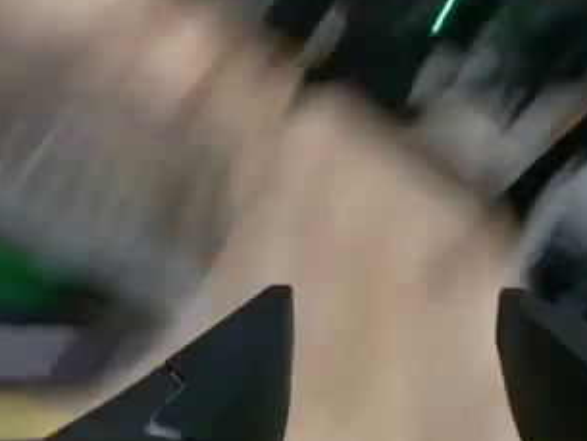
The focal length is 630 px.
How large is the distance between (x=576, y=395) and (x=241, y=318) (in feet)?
0.154

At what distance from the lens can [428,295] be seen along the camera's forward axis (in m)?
0.589

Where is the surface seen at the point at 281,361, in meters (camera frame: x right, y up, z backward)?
(-0.002, -0.021, -0.094)

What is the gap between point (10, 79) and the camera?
43.4 centimetres

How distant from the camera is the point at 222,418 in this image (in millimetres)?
65

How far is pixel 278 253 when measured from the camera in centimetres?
49.2

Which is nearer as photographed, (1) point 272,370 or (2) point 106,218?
(1) point 272,370

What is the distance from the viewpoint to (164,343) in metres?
0.367

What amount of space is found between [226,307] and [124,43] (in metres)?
0.284

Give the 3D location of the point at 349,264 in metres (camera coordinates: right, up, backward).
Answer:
(0.050, -0.039, -0.544)

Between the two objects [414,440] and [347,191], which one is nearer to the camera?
[414,440]

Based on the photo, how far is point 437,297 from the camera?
596mm

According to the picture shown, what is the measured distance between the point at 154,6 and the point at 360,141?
10.54 inches

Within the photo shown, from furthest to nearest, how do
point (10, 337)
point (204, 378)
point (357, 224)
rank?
point (357, 224), point (10, 337), point (204, 378)

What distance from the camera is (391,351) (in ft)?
1.629

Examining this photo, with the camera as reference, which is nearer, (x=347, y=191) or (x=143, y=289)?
(x=143, y=289)

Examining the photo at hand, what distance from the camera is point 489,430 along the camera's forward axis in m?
0.503

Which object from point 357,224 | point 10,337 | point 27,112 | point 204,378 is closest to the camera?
point 204,378

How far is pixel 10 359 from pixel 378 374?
0.258 m

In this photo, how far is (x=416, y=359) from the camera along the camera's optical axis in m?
0.508

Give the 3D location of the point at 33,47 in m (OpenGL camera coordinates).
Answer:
(-0.197, 0.132, -0.487)

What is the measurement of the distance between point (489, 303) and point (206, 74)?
37.5 centimetres

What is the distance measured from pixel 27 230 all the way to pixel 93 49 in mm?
228
